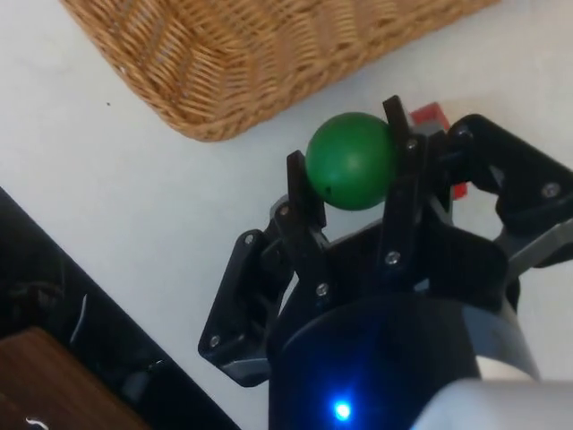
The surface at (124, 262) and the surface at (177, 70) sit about 0.248 m from each other.
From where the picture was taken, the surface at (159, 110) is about 0.349 m away.
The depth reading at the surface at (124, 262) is 0.541 m.
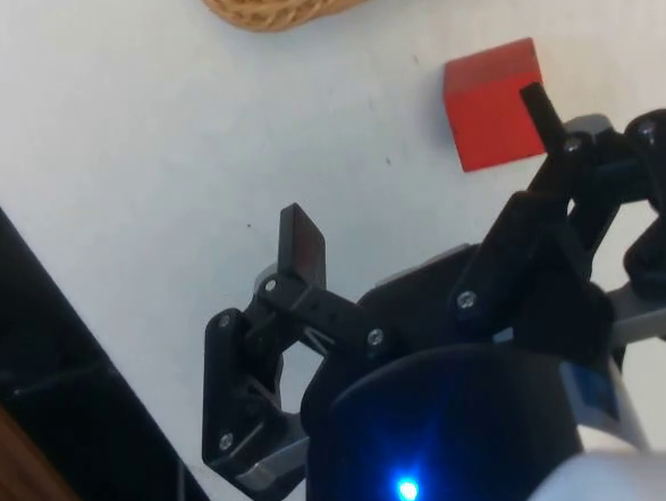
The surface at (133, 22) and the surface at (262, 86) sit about 0.084 m from each other.
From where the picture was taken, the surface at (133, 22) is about 0.416 m away.
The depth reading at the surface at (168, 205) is 0.491 m.
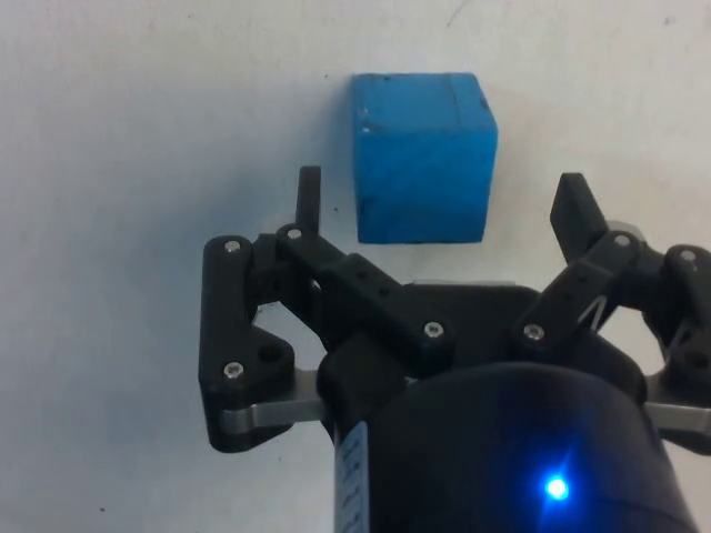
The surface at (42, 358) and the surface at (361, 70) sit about 0.233 m from each other.
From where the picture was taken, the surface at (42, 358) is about 0.367 m away.
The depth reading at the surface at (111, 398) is 0.389 m.
